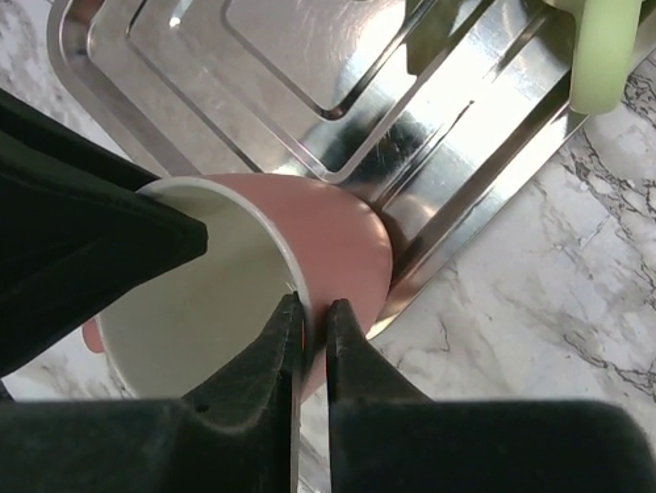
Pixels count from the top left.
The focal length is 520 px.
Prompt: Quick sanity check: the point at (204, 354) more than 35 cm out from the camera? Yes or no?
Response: No.

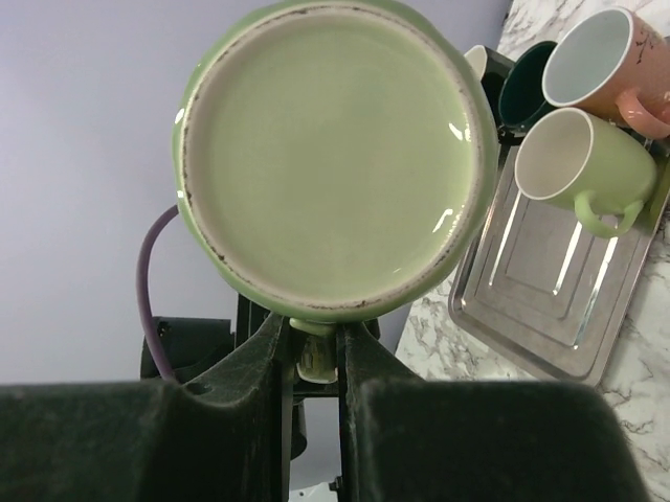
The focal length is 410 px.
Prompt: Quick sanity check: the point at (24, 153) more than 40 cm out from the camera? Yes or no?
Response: Yes.

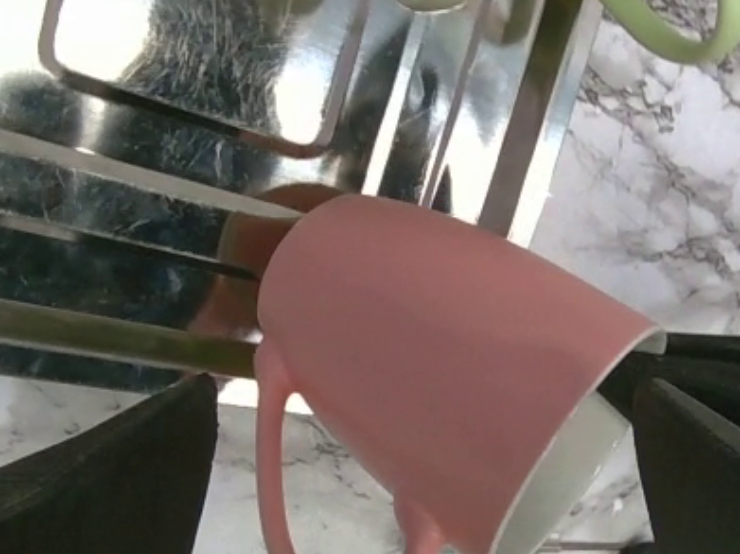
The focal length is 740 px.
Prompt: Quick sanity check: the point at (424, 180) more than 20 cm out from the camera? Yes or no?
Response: Yes.

